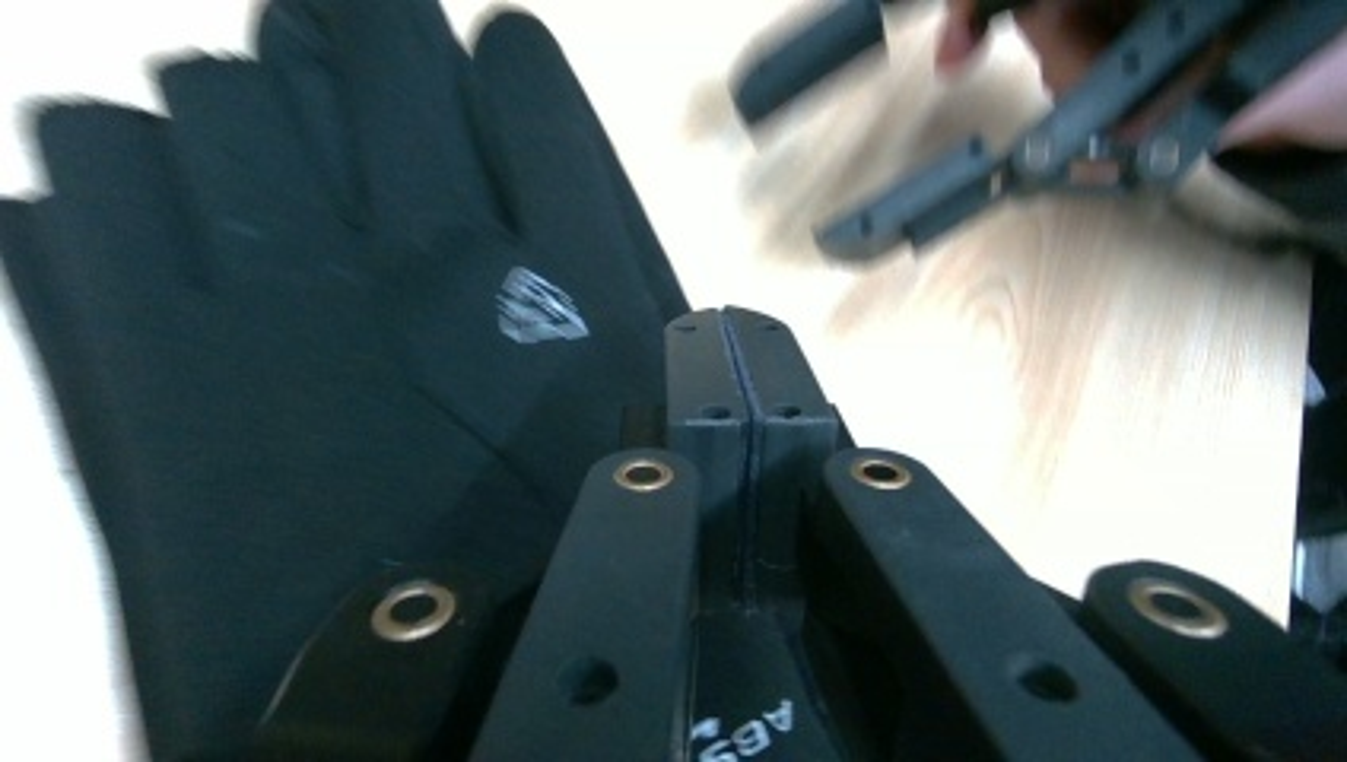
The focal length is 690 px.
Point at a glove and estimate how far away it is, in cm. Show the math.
Pixel: (338, 265)
Edge pixels: (77, 461), (636, 201)
Apparent size = sqrt((636 - 77)^2 + (461 - 201)^2) = 617 px
Actual size ≈ 12.3 cm
Distance from the camera = focal length * actual size / apparent size = 690 * 12.3 / 617 = 13.8 cm
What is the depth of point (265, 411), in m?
0.116
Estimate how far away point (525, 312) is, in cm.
15.1
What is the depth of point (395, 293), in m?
0.143
